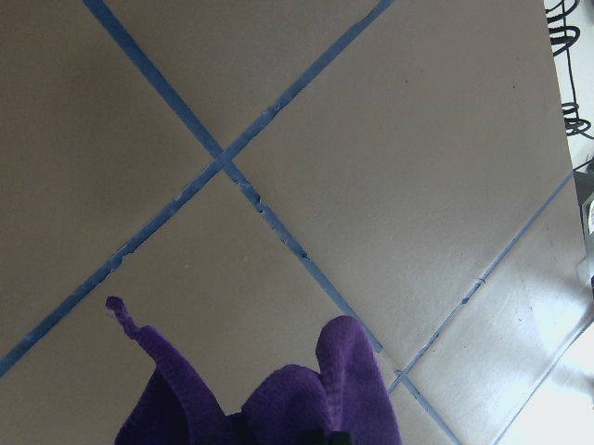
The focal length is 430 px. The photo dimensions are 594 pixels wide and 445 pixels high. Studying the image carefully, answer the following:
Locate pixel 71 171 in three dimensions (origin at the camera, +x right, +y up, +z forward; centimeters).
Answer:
(-14.7, 3.5, 27.9)

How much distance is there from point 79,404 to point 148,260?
125 millimetres

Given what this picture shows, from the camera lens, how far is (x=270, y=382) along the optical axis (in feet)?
0.601

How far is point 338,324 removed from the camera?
0.214m

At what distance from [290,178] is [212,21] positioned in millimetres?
137

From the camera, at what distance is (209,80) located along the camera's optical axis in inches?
12.20

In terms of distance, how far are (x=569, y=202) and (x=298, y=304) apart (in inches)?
20.13

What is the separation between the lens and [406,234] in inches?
19.08

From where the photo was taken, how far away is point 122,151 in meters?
0.293

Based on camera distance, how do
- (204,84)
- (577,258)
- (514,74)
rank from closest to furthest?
1. (204,84)
2. (514,74)
3. (577,258)

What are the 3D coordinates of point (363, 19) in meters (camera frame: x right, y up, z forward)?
(0.056, 0.174, 0.365)

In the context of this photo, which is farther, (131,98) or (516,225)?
(516,225)

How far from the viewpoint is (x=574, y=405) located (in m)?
1.043

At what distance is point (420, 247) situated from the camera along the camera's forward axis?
0.507 metres

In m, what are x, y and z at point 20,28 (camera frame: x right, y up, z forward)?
(-0.156, 0.111, 0.242)

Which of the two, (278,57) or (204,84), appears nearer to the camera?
(204,84)

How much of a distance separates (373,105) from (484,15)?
0.543 ft

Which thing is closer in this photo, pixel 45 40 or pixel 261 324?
pixel 45 40

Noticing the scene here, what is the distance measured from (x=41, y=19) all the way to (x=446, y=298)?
52.3cm

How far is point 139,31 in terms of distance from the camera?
0.275 meters

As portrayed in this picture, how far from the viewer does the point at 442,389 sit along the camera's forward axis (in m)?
0.647

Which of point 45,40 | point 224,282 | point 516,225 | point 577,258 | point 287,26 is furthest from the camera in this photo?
point 577,258

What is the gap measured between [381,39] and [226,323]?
28.8cm
